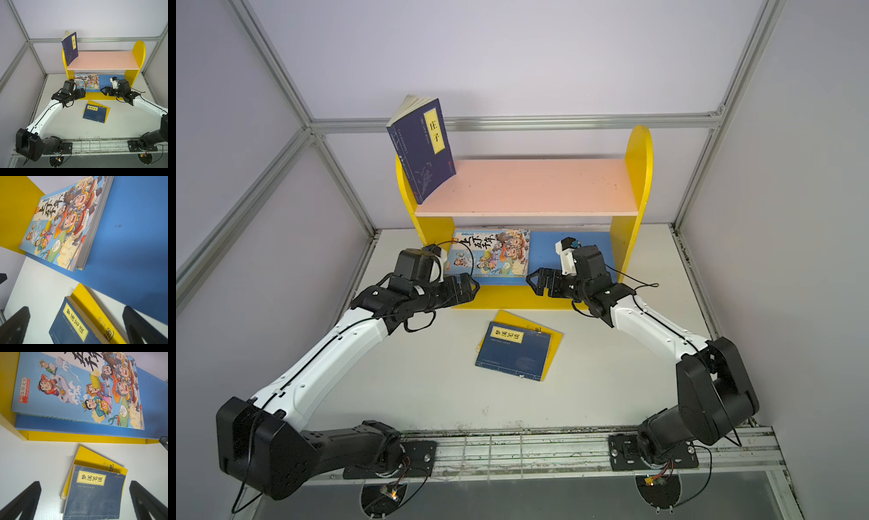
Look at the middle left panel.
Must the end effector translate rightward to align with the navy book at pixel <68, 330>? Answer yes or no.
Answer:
No
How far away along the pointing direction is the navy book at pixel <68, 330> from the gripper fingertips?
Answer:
The navy book at pixel <68, 330> is 96 mm ahead.
